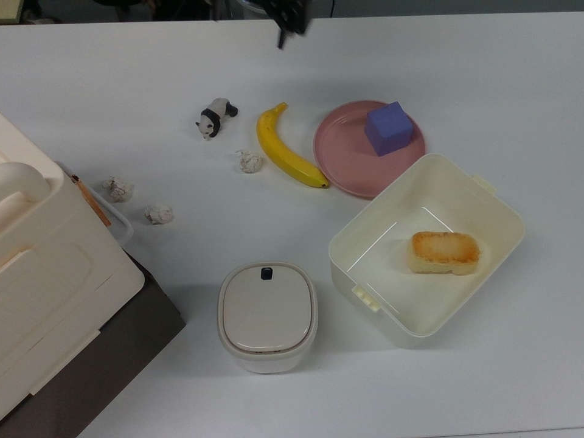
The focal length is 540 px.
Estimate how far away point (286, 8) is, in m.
0.658
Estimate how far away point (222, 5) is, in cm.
69.6
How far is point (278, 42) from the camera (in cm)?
69.0
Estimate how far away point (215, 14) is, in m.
0.690
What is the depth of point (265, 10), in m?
0.638
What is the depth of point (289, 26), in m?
0.661
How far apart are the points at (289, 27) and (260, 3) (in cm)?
4.9
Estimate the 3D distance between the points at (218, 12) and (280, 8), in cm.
9.5
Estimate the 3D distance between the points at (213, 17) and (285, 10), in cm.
10.1
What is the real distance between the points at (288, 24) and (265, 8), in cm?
3.6
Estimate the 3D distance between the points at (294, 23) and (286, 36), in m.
0.025
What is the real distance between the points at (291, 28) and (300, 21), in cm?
2.8
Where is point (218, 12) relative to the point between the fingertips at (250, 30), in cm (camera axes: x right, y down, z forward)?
-3.9, -1.7, -1.7
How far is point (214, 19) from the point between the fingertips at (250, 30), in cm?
4.7
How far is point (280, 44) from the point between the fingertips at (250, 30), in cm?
4.8
